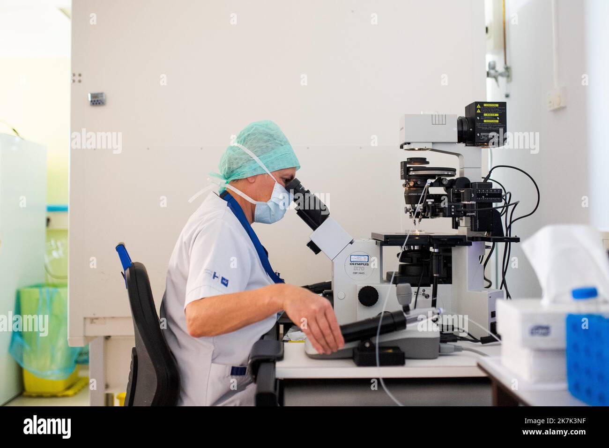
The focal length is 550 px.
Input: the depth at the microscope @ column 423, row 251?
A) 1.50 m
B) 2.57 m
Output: A
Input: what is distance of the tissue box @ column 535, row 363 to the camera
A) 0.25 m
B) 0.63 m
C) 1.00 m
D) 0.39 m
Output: C
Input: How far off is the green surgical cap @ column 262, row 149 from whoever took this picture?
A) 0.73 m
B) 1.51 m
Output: B
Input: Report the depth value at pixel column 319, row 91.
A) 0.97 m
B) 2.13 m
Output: B
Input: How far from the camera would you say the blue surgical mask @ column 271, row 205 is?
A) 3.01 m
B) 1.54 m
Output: B
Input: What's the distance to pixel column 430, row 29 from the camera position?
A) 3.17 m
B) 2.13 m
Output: B
